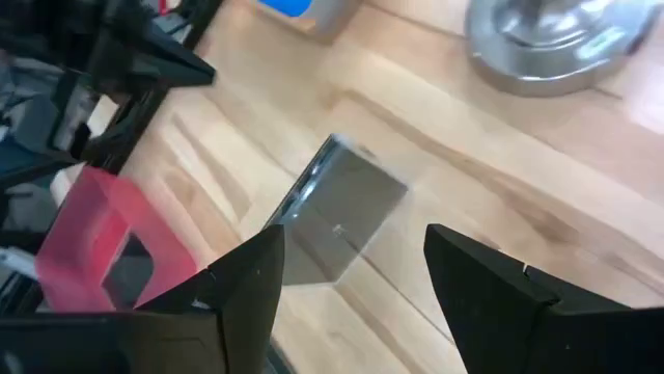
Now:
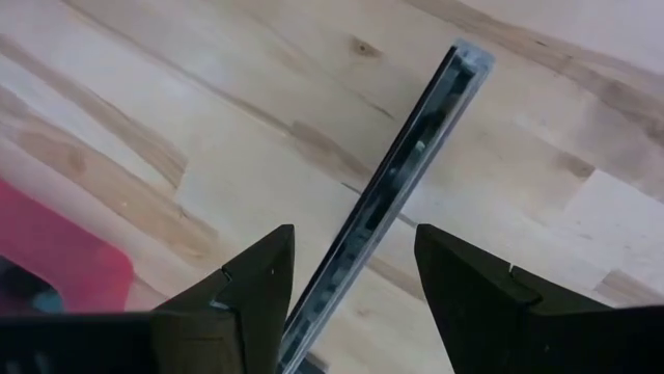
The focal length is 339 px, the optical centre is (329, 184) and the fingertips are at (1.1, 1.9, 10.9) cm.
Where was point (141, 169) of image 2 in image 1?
[224, 207]
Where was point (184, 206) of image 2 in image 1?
[241, 235]
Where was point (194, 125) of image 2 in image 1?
[262, 183]
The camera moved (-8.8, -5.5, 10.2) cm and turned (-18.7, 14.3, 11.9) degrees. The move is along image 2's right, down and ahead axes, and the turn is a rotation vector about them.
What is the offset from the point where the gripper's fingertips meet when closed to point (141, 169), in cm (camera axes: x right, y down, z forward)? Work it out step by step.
In image 1: (224, 207)
Lens distortion: small
Without the rotation = (224, 207) rotated by (18.7, -14.3, -11.9) degrees = (113, 125)
Disparity in y = 125 - 169 = -44 px
Pixels from centre = 125 - 184 = -59 px
Depth = (focal length * move down - pixels from centre * move ahead) / disparity = (339 * (-5.5) - (-59) * 10.2) / (-44) = (-1864.5 - (-601.8)) / (-44) = -1262.7 / (-44) = 28.7 cm
Right of the camera ~ -16.2 cm
Down from the camera ~ -1.3 cm
From the fingertips = (right, down, depth) - fingertips = (-16.2, -1.3, 28.7) - (1.1, 1.9, 10.9) = (-17.3, -3.2, 17.8) cm
If I closed now, would that point be between the fingertips? no
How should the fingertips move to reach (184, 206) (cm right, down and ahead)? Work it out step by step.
In image 1: (241, 235)
Lens distortion: small
Without the rotation = (241, 235) rotated by (18.7, -14.3, -11.9) degrees = (145, 151)
Disparity in y = 151 - 206 = -55 px
Pixels from centre = 151 - 184 = -33 px
Depth = (focal length * move down - pixels from centre * move ahead) / disparity = (339 * (-5.5) - (-33) * 10.2) / (-55) = (-1864.5 - (-336.6)) / (-55) = -1527.9 / (-55) = 27.8 cm
Right of the camera ~ -12.1 cm
Down from the camera ~ 1.8 cm
From the fingertips = (right, down, depth) - fingertips = (-12.1, 1.8, 27.8) - (1.1, 1.9, 10.9) = (-13.2, -0.1, 16.9) cm
If I closed now, would that point be between the fingertips? no
